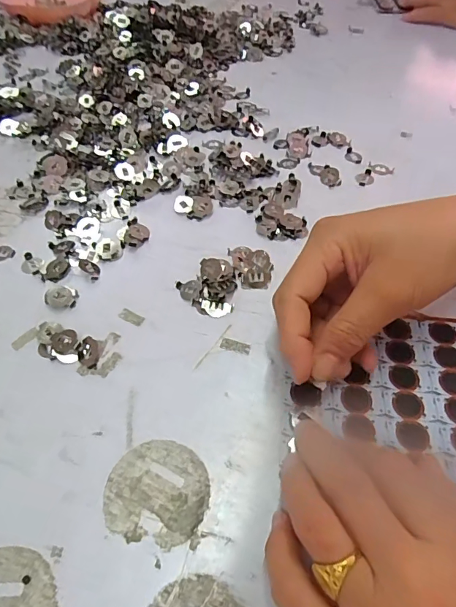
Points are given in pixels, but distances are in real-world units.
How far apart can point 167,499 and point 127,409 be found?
58 mm

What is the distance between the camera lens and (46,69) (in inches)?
20.46

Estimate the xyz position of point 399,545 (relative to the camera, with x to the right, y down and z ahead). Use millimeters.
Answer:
(67, 95, 168)

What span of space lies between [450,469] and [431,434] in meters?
0.02

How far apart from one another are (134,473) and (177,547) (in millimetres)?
43

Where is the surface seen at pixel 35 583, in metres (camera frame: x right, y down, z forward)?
(-0.091, 0.133, 0.202)

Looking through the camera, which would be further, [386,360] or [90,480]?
[386,360]

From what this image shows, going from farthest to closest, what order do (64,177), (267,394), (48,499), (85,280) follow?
1. (64,177)
2. (85,280)
3. (267,394)
4. (48,499)

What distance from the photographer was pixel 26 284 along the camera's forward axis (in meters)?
0.31

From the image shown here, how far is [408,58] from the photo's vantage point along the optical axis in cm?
55.8

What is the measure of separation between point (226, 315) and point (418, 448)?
14.1 cm

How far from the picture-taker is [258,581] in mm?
203

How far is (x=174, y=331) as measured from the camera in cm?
28.7

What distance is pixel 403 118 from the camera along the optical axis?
1.453 ft

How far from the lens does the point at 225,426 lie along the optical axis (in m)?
0.25

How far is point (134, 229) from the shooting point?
13.42 inches

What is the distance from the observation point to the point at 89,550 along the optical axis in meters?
0.21

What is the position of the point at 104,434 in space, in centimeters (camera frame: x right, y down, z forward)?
(-7.2, 7.6, 24.6)

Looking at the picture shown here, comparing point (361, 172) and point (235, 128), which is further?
point (235, 128)

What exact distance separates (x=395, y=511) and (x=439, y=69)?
0.57m

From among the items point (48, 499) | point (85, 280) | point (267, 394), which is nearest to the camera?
point (48, 499)

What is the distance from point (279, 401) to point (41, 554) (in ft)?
0.48

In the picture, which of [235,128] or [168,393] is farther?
[235,128]
